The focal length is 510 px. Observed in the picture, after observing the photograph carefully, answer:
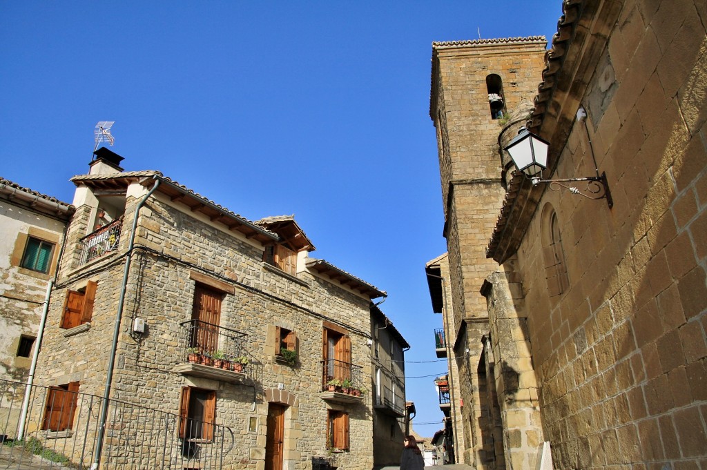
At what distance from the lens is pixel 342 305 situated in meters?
18.1

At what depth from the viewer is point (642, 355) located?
13.8ft

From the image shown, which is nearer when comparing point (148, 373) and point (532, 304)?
point (532, 304)

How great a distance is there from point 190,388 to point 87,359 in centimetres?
231

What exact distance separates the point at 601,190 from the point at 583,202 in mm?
574

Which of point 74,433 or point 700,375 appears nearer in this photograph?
point 700,375

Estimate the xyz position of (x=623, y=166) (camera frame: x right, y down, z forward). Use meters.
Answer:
(2.27, -0.58, 4.32)

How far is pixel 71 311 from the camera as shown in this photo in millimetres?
11875

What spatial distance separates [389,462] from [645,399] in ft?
62.3

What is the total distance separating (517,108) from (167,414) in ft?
41.5

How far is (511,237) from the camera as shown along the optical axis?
8.28 m

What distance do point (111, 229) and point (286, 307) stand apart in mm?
5366

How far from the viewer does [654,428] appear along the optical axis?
409 centimetres

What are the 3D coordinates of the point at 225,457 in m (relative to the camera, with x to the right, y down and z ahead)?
(-3.00, 5.20, 12.03)

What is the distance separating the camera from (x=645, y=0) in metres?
3.89

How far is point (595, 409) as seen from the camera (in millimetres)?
5320

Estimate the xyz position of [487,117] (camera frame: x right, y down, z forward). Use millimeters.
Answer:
(4866, -4253, 18625)

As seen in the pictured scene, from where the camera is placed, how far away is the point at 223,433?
38.4 feet

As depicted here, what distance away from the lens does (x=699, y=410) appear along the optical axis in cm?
341

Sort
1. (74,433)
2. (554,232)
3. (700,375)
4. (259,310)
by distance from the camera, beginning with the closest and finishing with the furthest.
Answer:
(700,375), (554,232), (74,433), (259,310)

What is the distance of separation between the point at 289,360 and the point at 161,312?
14.3 ft

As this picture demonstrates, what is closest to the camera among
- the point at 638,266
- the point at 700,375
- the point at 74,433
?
the point at 700,375

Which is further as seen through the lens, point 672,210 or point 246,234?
point 246,234
